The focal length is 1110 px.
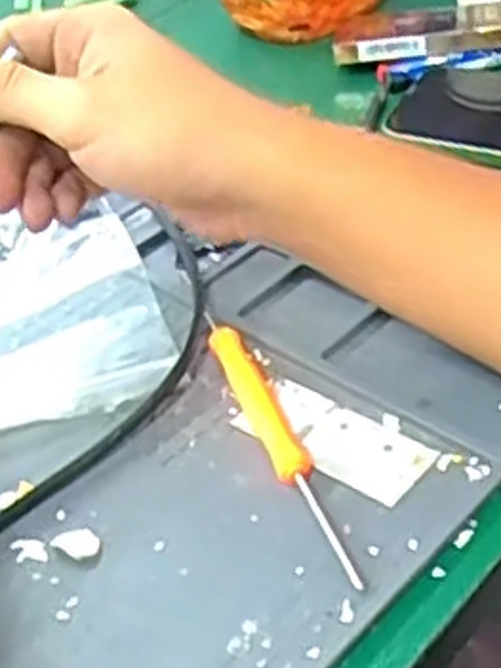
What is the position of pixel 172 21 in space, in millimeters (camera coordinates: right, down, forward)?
(-52, -207, 727)

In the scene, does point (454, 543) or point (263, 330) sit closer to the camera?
point (454, 543)

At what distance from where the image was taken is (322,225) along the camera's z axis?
1.219 ft

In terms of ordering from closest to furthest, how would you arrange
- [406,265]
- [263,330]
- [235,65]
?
[406,265], [263,330], [235,65]

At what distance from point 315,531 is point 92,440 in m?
0.091

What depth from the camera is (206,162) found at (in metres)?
0.368

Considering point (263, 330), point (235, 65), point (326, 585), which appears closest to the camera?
point (326, 585)

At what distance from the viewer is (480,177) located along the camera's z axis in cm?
36.5

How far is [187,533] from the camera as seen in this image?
360 millimetres

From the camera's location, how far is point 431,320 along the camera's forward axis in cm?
37.6

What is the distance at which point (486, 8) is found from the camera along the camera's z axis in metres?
0.605

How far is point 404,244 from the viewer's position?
1.197 feet

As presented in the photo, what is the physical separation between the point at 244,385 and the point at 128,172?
88mm

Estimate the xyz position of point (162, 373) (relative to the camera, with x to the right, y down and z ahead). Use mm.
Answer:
(-32, 14, 420)

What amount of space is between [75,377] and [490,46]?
29.6cm

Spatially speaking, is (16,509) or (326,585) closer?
(326,585)

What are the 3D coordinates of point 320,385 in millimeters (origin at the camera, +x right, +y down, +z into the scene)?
(25, 18, 402)

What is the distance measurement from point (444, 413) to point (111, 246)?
0.175 m

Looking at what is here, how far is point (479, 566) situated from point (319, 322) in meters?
0.127

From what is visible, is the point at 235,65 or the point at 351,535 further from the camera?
the point at 235,65

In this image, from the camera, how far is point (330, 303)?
0.436 metres

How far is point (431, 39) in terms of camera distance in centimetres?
57.4

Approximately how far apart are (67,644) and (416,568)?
0.340 feet
